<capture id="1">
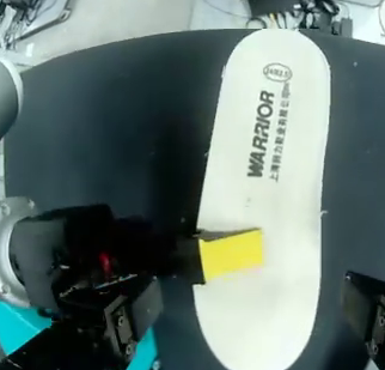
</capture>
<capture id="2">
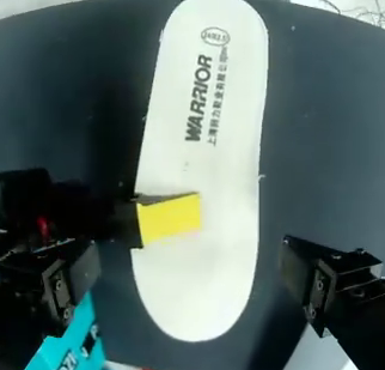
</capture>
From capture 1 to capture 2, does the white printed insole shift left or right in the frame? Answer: left
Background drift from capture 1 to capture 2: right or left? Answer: left
